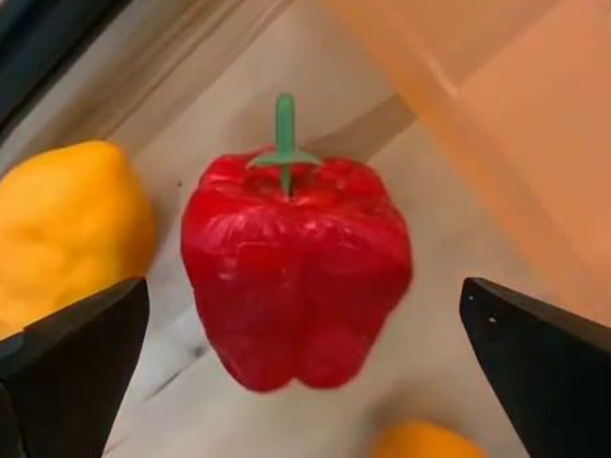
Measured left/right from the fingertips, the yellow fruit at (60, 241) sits 0.064 m left.
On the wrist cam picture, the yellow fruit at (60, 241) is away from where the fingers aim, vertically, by 0.015 m up.
